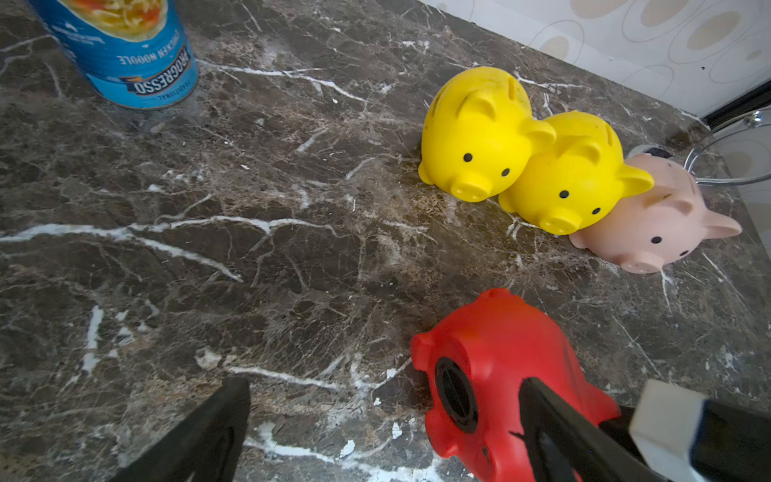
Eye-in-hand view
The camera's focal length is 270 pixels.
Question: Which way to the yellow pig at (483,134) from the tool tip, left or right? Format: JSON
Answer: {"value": "right"}

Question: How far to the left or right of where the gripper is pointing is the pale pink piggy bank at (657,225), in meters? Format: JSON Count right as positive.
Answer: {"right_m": 0.260}

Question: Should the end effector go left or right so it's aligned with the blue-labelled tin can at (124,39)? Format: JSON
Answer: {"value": "left"}

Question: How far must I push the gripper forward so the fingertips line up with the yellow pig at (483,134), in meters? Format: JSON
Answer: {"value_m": 0.169}

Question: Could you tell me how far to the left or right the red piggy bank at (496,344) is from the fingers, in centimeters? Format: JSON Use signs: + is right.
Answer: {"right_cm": 6.7}

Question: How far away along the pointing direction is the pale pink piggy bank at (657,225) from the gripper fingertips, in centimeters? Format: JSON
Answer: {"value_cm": 17.1}

